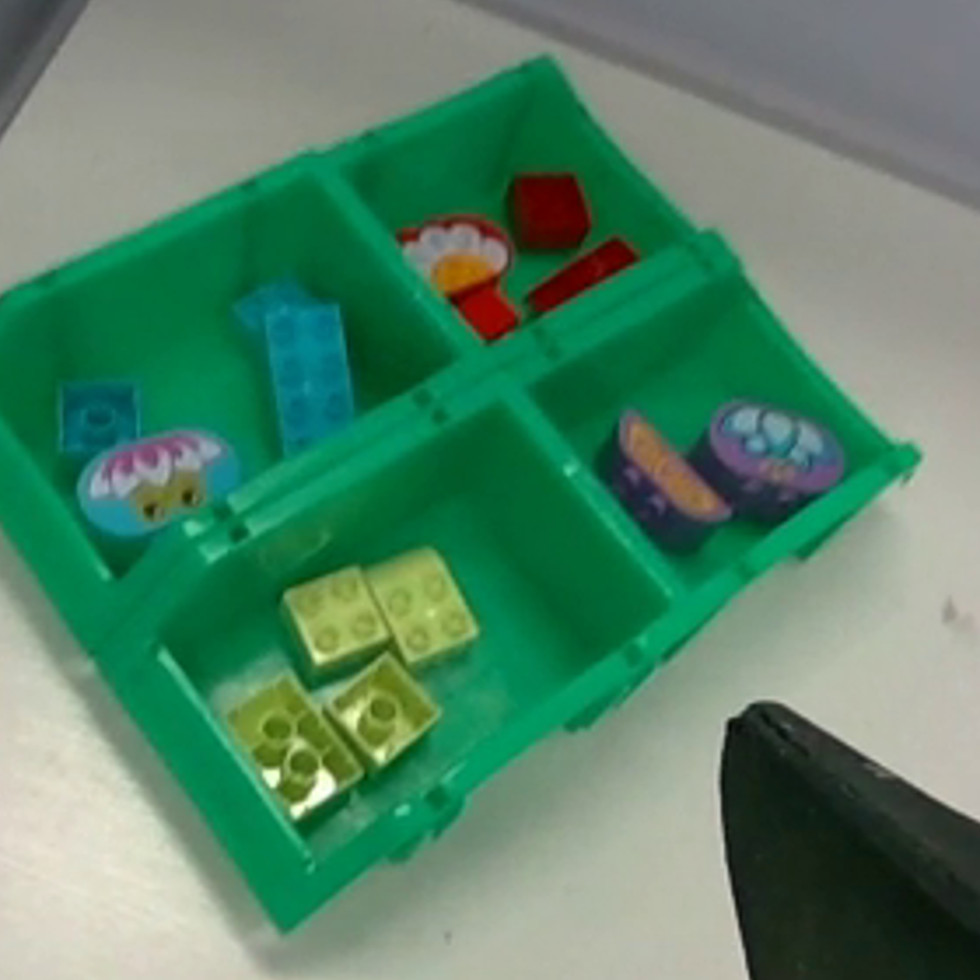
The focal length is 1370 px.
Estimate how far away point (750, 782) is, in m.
0.135
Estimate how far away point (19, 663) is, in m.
0.510
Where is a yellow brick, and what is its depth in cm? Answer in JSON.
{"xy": [421, 603], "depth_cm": 52.4}
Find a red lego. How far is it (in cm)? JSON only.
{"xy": [547, 208], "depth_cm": 63.1}
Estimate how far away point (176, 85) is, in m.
0.655
